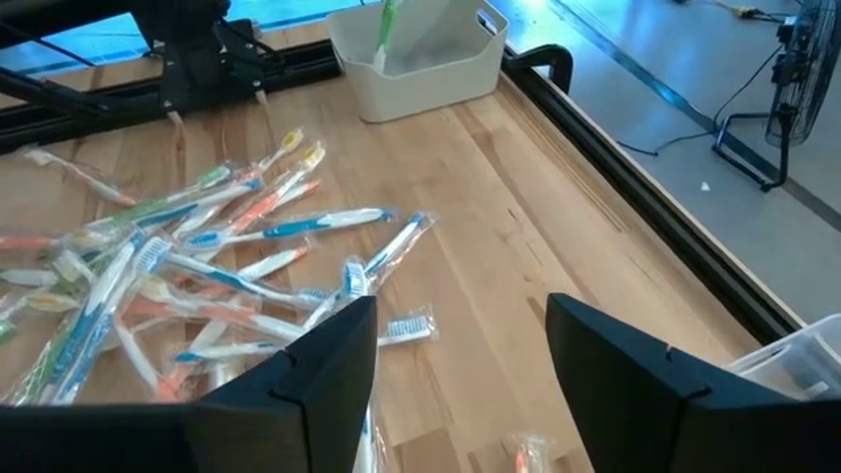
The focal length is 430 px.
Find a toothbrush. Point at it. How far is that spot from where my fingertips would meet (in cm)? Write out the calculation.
Where the fingertips would meet: at (470, 309), depth ≈ 10.9 cm
Toothbrush: at (212, 241), depth ≈ 36.6 cm
Forward = object depth - fingertip depth = 36.6 - 10.9 = 25.7 cm
Right of the fingertips ≈ -19.7 cm
Down from the fingertips ≈ -1.4 cm
Straight-line distance = √(forward² + right² + down²) = √(25.7² + (-19.7)² + (-1.4)²) = 32.4 cm
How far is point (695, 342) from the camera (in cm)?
31.3
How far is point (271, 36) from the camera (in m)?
0.637
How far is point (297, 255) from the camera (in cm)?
37.7
